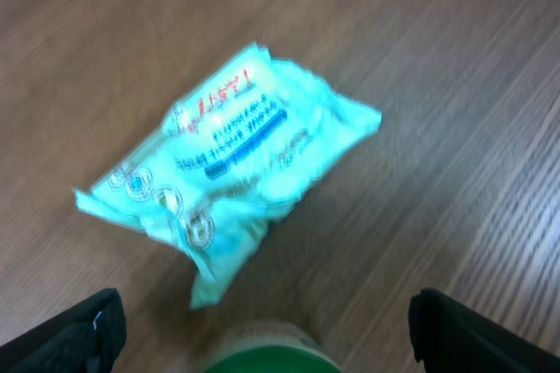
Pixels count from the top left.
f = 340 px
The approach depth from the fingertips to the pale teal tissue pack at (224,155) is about 2.6 inches.
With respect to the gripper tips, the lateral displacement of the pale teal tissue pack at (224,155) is 0.8 inches to the left.
